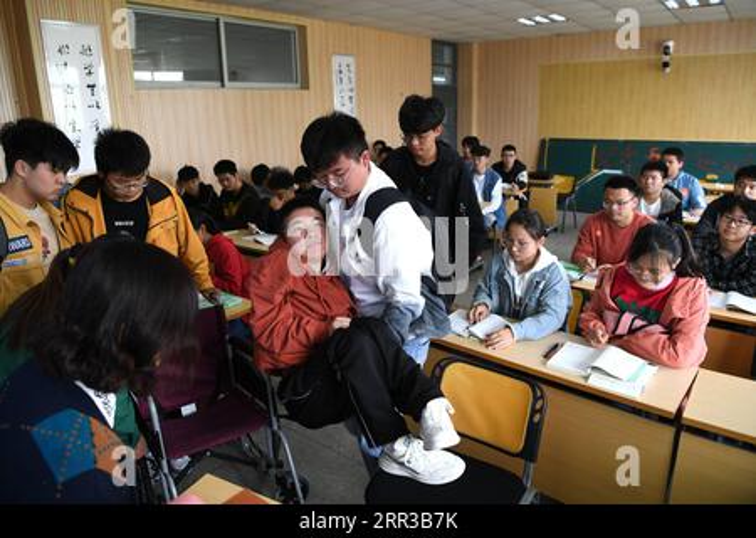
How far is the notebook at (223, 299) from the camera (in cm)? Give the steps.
Edge pixels: (198, 300), (242, 299)
Physical size ≈ 22.6 cm
Size in the image = √((242 − 198)² + (300 − 299)²) = 44 px
Focal length ≈ 520 px
Depth = focal length × physical size / size in the image = 520 × 22.6 / 44 = 267.1 cm
